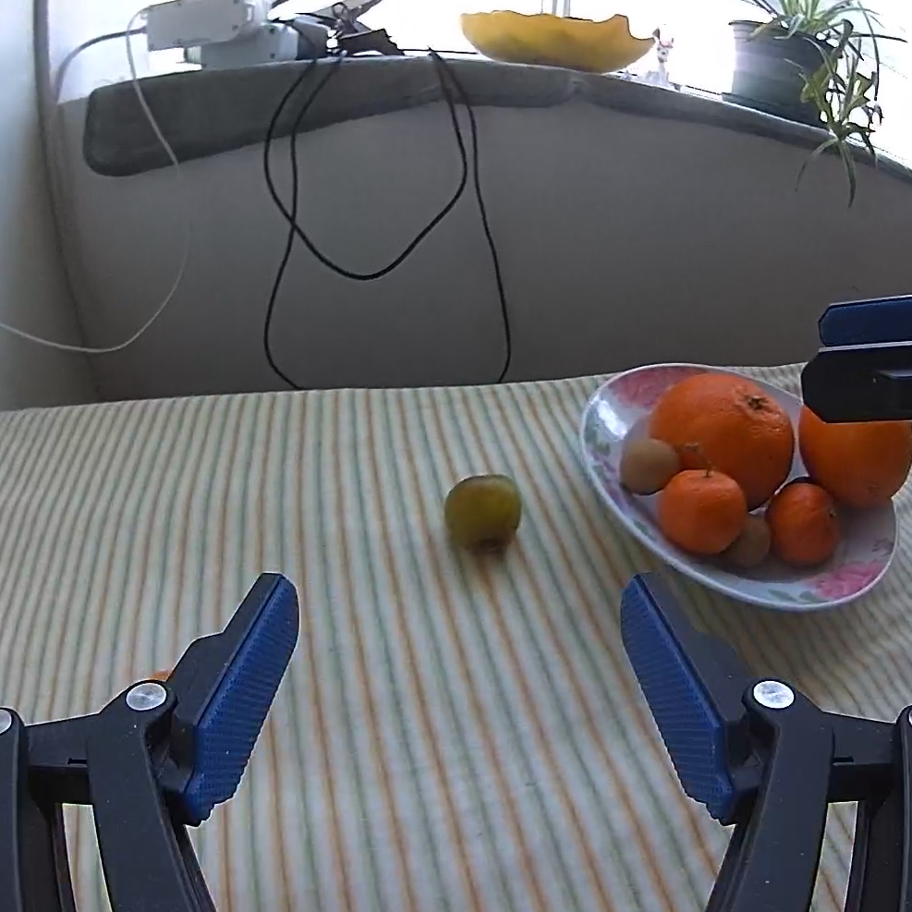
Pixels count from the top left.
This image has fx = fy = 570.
The greenish round fruit seen at x=483, y=513 is approximately 3 cm in width.
From the lens, the striped tablecloth seen at x=380, y=790 is about 16 cm away.
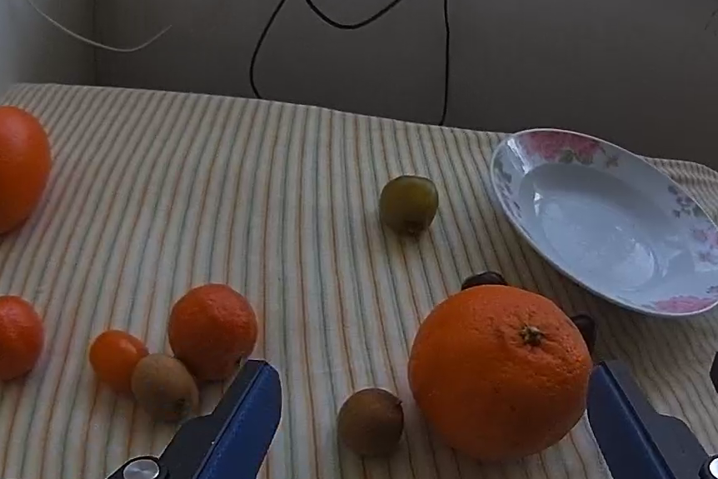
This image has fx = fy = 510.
The green fruit seen at x=410, y=203 is approximately 3 cm in width.
From the lens, the big orange seen at x=499, y=368 is about 17 cm away.
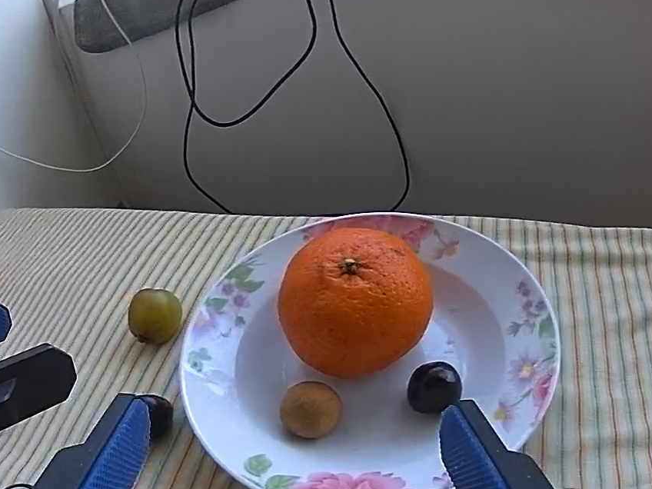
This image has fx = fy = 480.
The small brown fruit seen at x=309, y=410 is approximately 3 cm in width.
From the lens, the dark plum seen at x=434, y=387 is about 19 cm away.
